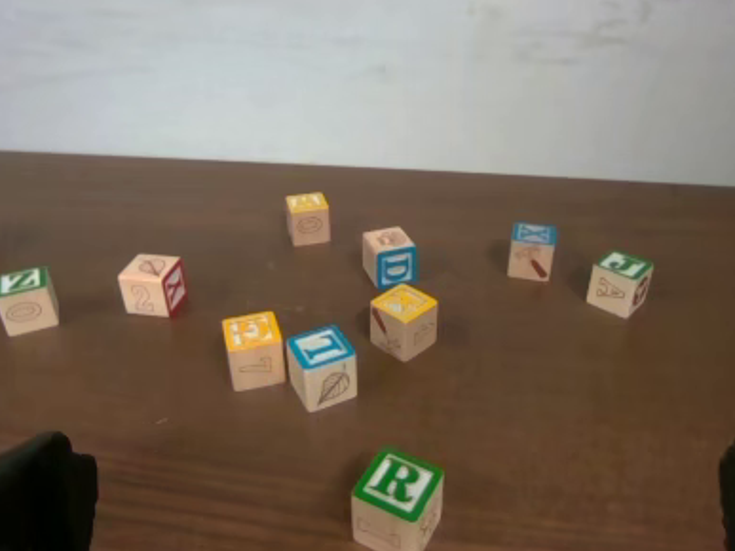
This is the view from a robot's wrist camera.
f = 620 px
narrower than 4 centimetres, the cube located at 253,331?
Yes.
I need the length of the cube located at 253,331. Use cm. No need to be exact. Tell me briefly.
It's 4 centimetres long.
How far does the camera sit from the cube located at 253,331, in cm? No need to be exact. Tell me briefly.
Looks like 35 centimetres.
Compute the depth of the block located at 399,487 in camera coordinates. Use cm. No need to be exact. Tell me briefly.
It's 26 centimetres away.
